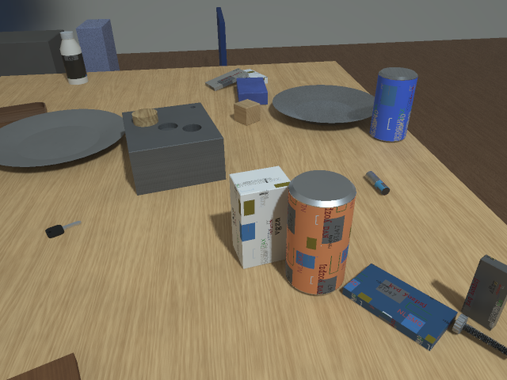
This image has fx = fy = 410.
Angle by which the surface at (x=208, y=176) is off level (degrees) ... 90°
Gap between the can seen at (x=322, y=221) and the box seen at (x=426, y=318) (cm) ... 0.6 cm
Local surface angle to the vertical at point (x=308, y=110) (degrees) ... 90°
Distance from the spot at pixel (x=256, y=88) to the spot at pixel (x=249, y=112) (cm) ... 14.2 cm
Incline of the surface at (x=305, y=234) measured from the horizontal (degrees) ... 90°
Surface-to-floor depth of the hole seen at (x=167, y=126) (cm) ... 0.9 cm
